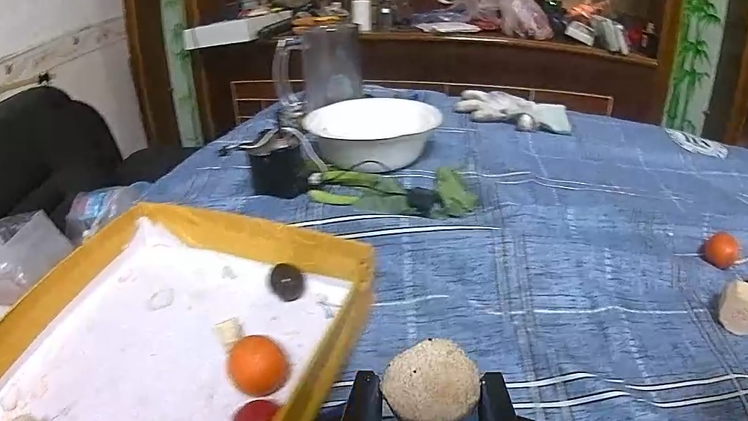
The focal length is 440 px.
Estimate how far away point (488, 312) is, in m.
0.292
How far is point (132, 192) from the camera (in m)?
0.775
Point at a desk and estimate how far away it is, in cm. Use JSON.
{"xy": [610, 233], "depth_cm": 37.6}
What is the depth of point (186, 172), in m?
0.452
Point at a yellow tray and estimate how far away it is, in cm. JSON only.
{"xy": [321, 359], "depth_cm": 21.4}
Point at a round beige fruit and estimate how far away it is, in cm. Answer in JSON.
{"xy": [429, 389], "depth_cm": 11.6}
